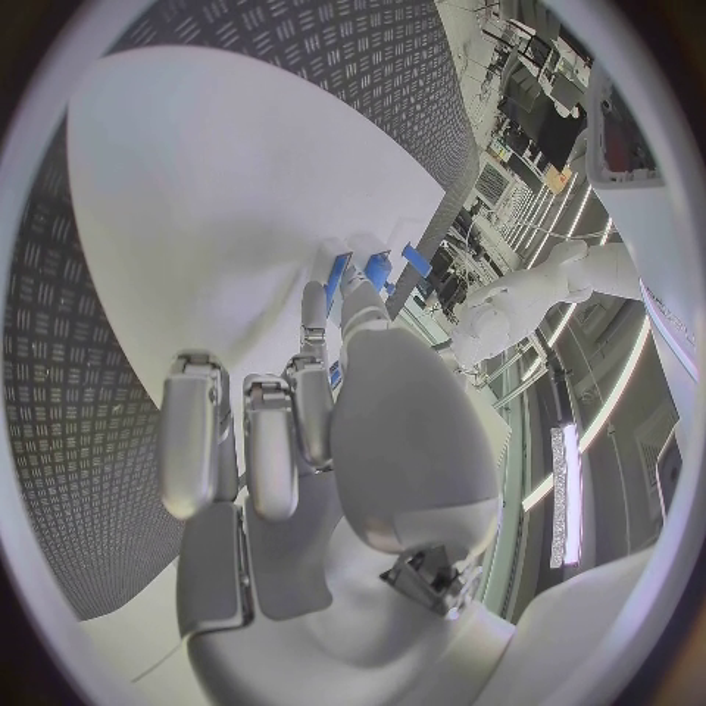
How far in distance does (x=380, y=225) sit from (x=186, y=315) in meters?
0.159

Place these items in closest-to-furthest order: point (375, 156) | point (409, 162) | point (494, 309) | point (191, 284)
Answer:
point (191, 284)
point (375, 156)
point (409, 162)
point (494, 309)

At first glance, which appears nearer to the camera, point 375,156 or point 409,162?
point 375,156

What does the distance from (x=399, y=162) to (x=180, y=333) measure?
170 millimetres

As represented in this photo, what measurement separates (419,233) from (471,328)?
0.180 m

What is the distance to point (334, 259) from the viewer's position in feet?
0.389

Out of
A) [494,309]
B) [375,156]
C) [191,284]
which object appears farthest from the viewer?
[494,309]

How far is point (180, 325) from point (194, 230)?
35mm

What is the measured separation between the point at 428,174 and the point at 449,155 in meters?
0.059

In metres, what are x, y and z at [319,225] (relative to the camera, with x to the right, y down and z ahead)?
(-0.015, -0.059, 0.106)

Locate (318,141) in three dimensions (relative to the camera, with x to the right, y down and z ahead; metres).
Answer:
(-0.012, -0.075, 0.069)

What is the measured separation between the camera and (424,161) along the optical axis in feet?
0.500

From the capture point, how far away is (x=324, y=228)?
0.111 meters

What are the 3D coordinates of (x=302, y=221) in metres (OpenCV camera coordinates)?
(-0.023, -0.054, 0.094)

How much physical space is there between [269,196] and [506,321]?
417 mm

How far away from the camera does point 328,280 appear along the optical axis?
0.424 ft

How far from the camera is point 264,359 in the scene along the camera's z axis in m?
0.145

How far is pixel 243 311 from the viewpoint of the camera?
9.7 centimetres

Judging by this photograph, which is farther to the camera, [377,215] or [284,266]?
[377,215]

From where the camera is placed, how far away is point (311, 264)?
0.122 metres

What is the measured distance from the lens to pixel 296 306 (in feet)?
0.456

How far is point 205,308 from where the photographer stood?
0.075 m

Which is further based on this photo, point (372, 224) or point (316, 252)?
point (372, 224)
